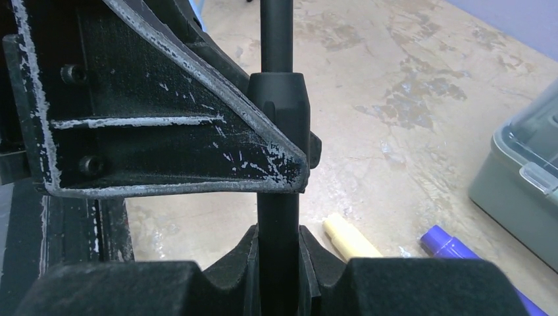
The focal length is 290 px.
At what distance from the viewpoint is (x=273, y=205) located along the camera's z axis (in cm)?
10.6

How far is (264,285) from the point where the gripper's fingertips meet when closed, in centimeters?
3.7

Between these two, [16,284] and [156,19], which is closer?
[156,19]

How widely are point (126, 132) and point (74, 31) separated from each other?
3.5 cm

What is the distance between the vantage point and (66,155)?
0.294 feet

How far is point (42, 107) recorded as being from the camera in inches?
3.30

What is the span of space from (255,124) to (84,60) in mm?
61

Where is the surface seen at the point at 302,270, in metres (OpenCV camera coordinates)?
(0.006, 0.034, 0.089)

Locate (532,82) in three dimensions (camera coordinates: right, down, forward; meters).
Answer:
(0.389, -0.123, 0.442)

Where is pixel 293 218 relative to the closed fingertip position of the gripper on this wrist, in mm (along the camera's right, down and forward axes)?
(6, -14, -37)

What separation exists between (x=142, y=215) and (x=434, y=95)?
1.528 ft

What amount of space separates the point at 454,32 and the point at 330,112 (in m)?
0.311

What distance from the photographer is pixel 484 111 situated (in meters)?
0.420

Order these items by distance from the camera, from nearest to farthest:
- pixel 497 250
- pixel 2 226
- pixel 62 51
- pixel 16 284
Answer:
pixel 62 51, pixel 497 250, pixel 16 284, pixel 2 226

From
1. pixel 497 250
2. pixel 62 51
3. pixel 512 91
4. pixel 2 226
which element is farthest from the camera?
pixel 512 91

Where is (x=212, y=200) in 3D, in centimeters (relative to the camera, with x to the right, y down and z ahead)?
(-9.6, 5.2, 38.1)

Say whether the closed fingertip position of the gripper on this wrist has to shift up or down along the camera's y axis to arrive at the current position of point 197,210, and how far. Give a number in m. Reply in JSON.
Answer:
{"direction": "down", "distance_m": 0.029}

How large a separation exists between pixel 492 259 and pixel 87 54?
15.13 inches

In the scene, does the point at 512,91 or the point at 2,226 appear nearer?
the point at 2,226

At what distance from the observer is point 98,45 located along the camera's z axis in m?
0.092

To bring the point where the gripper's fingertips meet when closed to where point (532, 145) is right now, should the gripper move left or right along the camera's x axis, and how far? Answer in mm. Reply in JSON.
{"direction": "right", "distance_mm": 215}

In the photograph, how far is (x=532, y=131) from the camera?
241mm

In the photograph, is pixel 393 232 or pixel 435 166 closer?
pixel 393 232

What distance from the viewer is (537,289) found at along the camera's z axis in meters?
0.283

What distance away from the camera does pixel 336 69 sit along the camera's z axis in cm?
50.5

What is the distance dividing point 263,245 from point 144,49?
0.259ft

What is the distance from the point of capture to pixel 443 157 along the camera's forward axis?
38.3 cm
